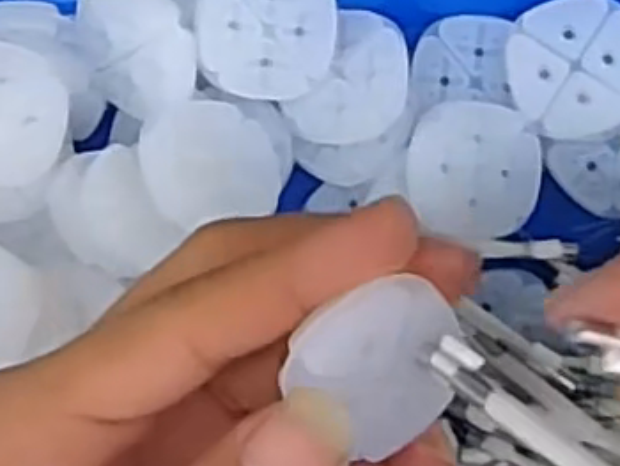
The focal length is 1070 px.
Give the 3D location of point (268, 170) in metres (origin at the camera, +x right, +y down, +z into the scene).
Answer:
(-0.011, -0.016, 0.285)

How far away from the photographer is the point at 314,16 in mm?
280

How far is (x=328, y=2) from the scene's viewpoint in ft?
0.916

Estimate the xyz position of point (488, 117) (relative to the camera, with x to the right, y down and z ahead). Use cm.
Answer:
(4.7, -3.0, 28.3)

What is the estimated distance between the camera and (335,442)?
185mm

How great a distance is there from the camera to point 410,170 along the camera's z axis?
28.2 centimetres

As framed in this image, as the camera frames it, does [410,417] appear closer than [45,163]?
Yes

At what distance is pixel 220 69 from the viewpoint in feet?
0.922

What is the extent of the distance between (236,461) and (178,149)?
11.0cm

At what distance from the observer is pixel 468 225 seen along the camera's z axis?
0.932 ft

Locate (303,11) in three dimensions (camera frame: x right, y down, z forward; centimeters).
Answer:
(-0.1, -5.6, 28.0)

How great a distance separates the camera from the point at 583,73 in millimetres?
280

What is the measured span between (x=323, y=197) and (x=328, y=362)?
0.387ft

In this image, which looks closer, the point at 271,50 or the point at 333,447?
the point at 333,447

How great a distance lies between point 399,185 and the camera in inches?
11.13

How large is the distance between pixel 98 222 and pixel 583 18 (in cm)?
13.5

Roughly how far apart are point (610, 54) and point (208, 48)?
0.104 metres

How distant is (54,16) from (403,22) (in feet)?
0.308

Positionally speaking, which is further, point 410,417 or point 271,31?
point 271,31

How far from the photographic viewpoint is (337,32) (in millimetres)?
286

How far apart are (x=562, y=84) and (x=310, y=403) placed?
0.136m
